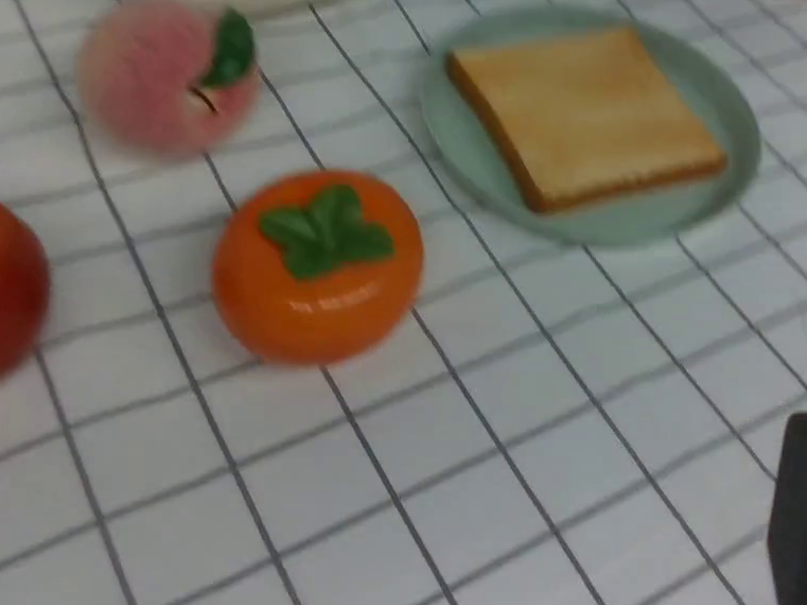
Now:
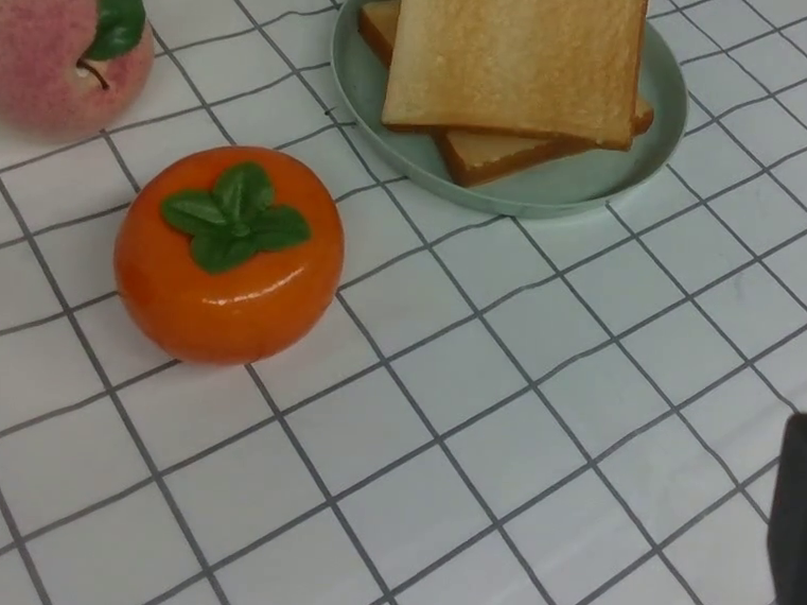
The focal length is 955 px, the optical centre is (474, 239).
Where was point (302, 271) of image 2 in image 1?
[383, 282]
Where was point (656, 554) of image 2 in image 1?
[711, 569]
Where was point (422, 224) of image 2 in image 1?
[496, 248]
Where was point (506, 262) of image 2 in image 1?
[575, 287]
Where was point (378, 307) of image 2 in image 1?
[450, 322]
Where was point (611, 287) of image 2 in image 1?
[678, 316]
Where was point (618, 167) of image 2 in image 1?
[689, 205]
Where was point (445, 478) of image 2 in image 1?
[507, 485]
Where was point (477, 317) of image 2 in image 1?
[545, 337]
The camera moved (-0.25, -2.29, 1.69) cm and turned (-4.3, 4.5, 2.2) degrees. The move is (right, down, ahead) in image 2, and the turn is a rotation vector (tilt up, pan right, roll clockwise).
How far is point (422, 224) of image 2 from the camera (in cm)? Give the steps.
Match in image 1: (496, 248)
Lens distortion: small
Corrected for the turn = (496, 248) rotated by (4.3, -4.5, -2.2) degrees = (420, 177)
Disparity in y = 177 - 224 = -47 px
Pixels from centre = 177 - 239 = -62 px
Depth = (focal length · move down - pixels from centre · move ahead) / disparity = (955 · (-2.29) - (-62) · 1.69) / (-47) = (-2186.95 - (-104.78)) / (-47) = -2082.17 / (-47) = 44.3 cm
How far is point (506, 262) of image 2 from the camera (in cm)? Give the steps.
Match in image 1: (575, 287)
Lens distortion: small
Corrected for the turn = (575, 287) rotated by (4.3, -4.5, -2.2) degrees = (500, 213)
Disparity in y = 213 - 262 = -49 px
Pixels from centre = 213 - 239 = -26 px
Depth = (focal length · move down - pixels from centre · move ahead) / disparity = (955 · (-2.29) - (-26) · 1.69) / (-49) = (-2186.95 - (-43.94)) / (-49) = -2143.01 / (-49) = 43.7 cm
